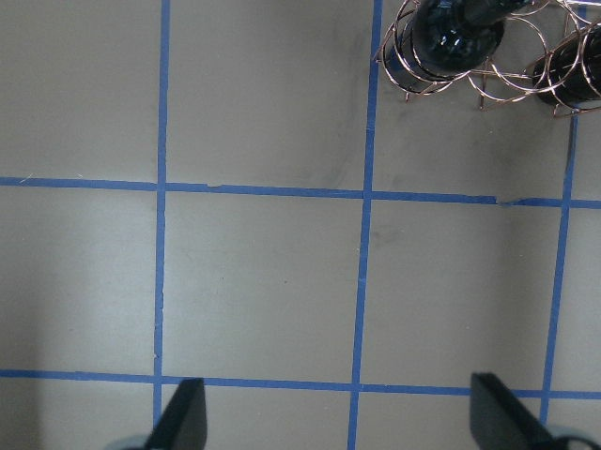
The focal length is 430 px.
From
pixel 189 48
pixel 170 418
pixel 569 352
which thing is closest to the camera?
pixel 170 418

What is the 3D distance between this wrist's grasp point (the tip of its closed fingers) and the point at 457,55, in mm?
283

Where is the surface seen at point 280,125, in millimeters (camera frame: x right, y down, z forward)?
(-30, -114, 508)

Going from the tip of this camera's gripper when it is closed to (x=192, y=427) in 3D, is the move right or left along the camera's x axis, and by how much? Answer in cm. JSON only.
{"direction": "left", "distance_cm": 4.4}

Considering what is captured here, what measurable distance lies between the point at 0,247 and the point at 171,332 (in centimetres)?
23.0

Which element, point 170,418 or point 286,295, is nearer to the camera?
point 170,418

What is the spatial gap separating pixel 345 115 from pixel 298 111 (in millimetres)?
55

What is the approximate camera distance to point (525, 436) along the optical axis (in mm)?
110

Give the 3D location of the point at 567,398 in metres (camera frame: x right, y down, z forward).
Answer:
(0.328, 0.222, 0.541)

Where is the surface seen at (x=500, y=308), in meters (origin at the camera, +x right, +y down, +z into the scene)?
(0.238, 0.106, 0.529)

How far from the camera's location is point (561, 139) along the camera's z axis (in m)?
0.510

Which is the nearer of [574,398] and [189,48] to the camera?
[189,48]

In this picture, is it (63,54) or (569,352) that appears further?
(569,352)

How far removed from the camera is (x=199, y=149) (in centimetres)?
51.1

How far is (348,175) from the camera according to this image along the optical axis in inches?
20.23

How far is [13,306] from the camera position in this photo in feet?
1.735

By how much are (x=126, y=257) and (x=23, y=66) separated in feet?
0.825

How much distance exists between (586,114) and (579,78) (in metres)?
0.119

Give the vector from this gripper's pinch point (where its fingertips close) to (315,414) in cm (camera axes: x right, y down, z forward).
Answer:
(0.2, 18.1, 38.3)

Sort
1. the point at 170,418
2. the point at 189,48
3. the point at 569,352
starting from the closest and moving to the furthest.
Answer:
the point at 170,418
the point at 189,48
the point at 569,352

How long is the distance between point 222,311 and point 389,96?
1.068ft

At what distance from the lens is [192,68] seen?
0.502 metres

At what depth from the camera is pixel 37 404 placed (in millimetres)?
541

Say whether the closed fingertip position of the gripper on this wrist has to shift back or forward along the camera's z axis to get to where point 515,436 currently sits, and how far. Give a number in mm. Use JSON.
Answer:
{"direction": "back", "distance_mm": 46}

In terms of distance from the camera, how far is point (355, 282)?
20.72 inches

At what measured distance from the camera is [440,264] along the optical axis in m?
0.524

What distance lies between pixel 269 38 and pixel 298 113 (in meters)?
0.091
